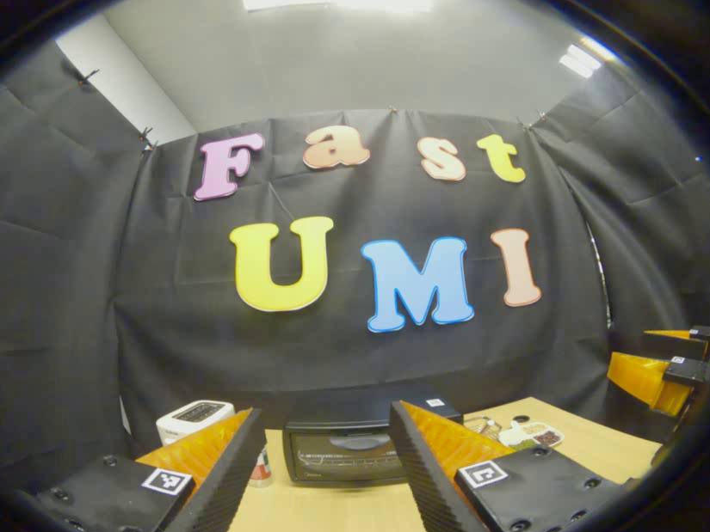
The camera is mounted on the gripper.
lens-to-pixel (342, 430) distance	0.28 m
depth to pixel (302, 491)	0.26 m
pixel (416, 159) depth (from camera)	0.70 m
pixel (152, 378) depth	0.52 m
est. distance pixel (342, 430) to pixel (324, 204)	0.54 m
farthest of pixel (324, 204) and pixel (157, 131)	pixel (157, 131)
